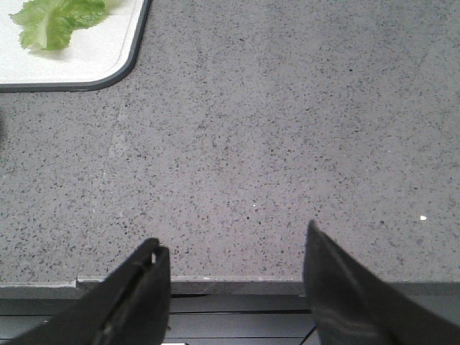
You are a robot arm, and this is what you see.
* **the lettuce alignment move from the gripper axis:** Left 20.5 centimetres, up 8.0 centimetres
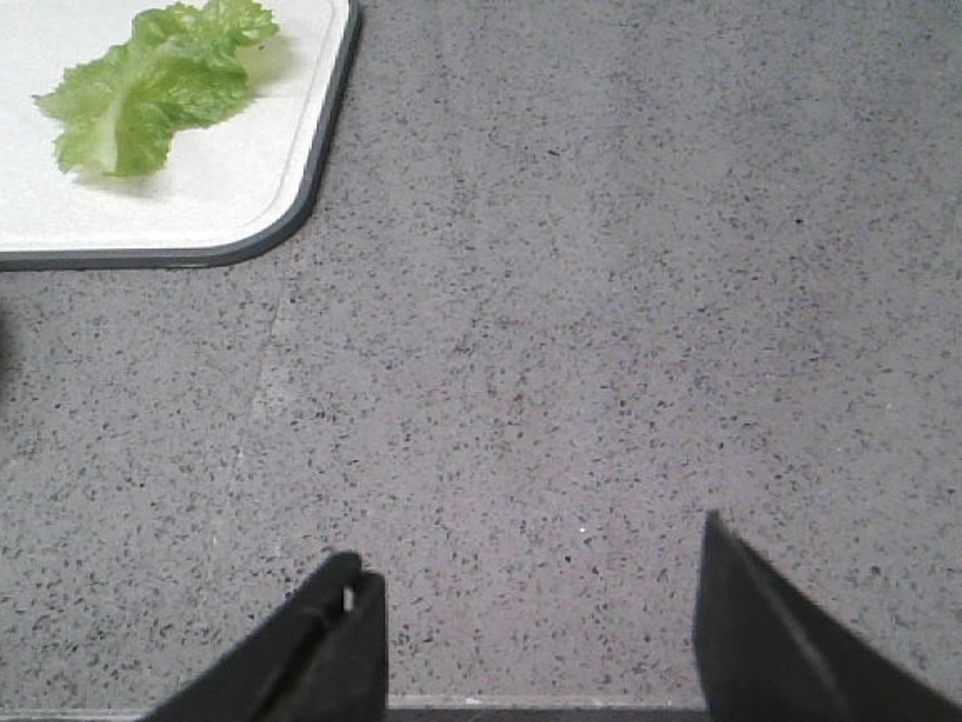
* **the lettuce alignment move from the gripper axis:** Left 18.7 centimetres, up 6.8 centimetres
